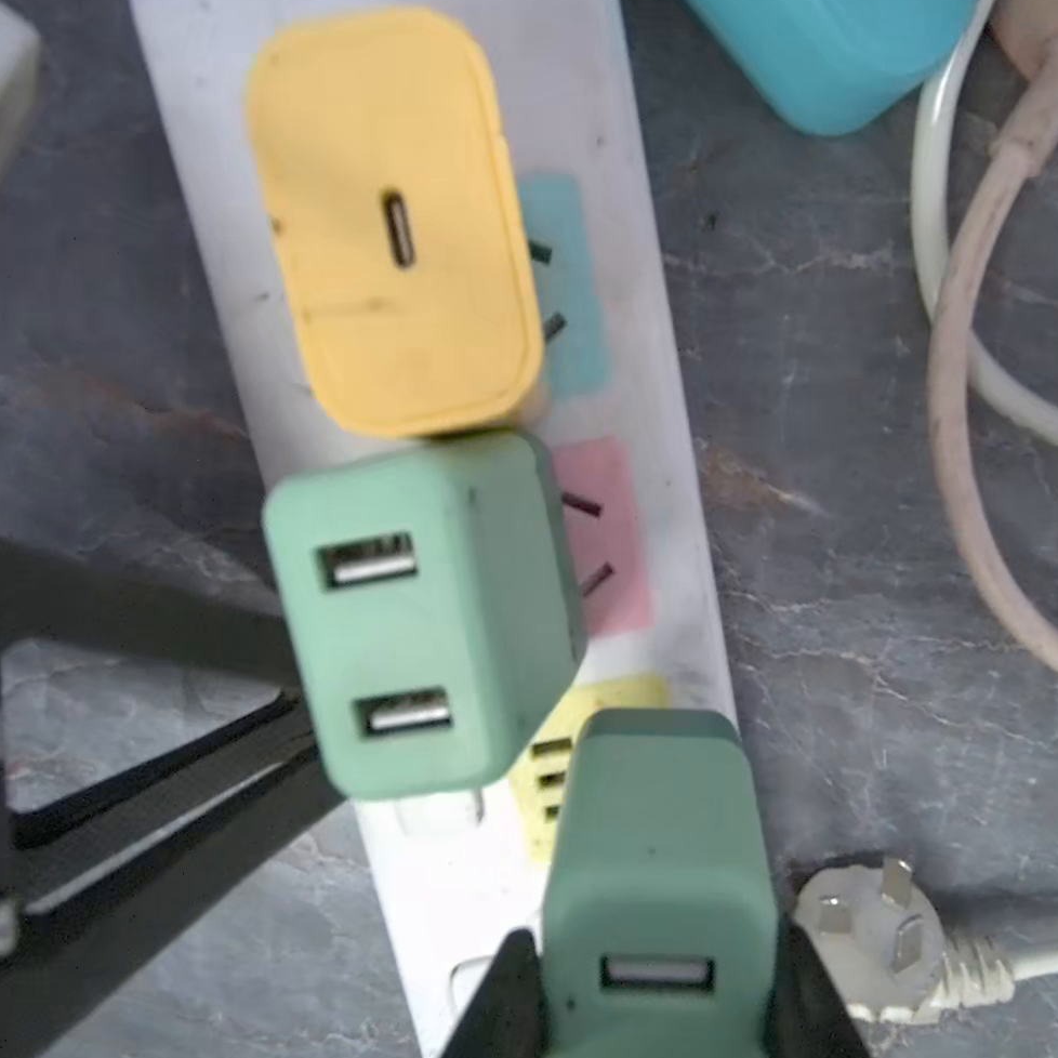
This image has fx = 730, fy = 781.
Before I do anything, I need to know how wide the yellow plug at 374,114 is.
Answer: Edge to edge, the yellow plug at 374,114 spans 2.9 cm.
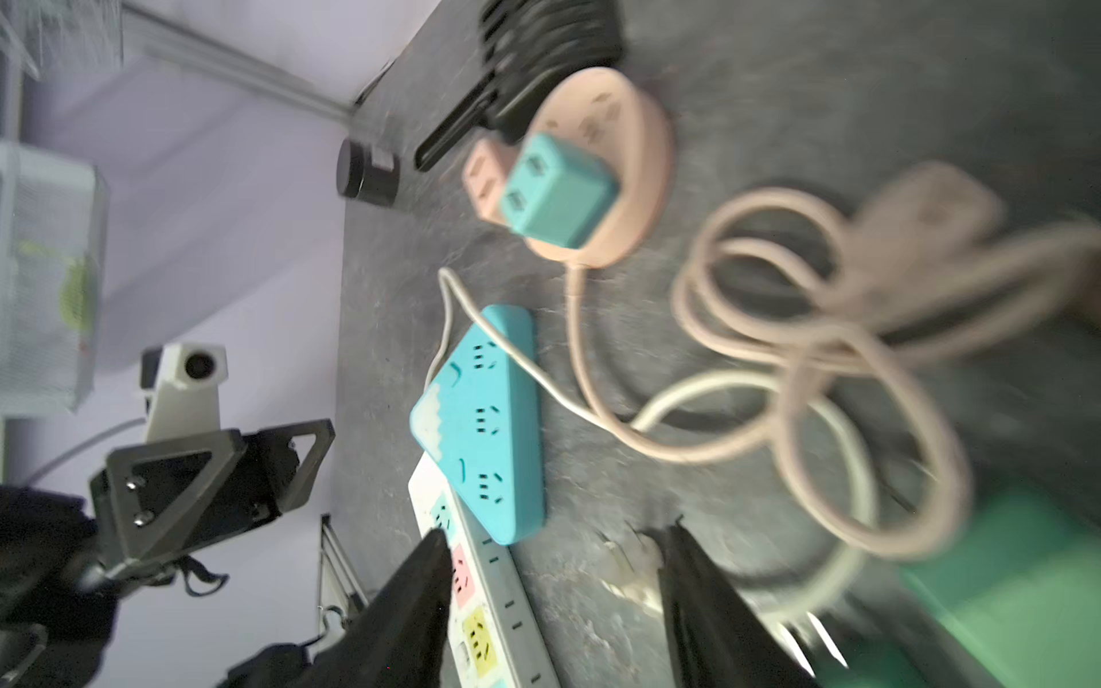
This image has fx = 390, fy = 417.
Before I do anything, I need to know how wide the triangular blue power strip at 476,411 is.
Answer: Edge to edge, the triangular blue power strip at 476,411 spans 11.9 cm.
